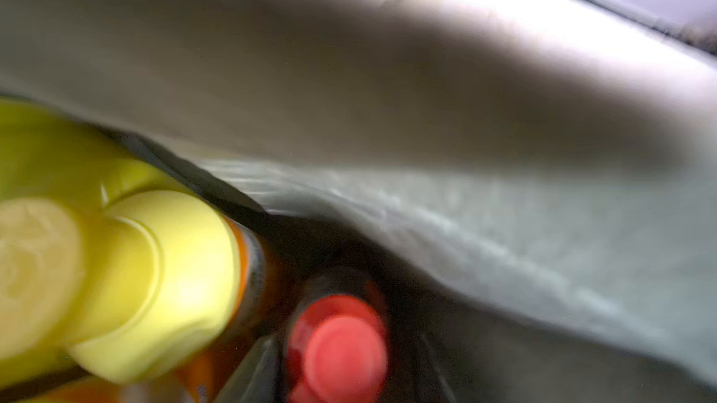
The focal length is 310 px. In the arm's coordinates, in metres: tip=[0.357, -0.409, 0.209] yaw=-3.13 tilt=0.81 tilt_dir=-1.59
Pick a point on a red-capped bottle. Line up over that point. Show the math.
Red-capped bottle: pixel (338, 354)
Going straight down, the gripper lands at: (344, 354)
Offset right in the image ≈ -0.001 m
Offset up in the image ≈ 0.003 m
Image right, in the arm's axes = (cos(yaw), sin(yaw)) = (cos(-3.13), sin(-3.13)) = (-1.000, -0.012)
Image up, in the arm's axes = (-sin(yaw), cos(yaw)) = (0.012, -1.000)
Move = offset right · image right + offset up · image up = -0.001 · (-1.000, -0.012) + 0.003 · (0.012, -1.000) = (0.001, -0.003) m
New position = tip + move = (0.357, -0.409) + (0.001, -0.003) = (0.358, -0.412) m
Distance to move = √(0.001² + (-0.003)²) = 0.003 m
Lined up already (within 0.02 m)? 0.003 < 0.02, so yes
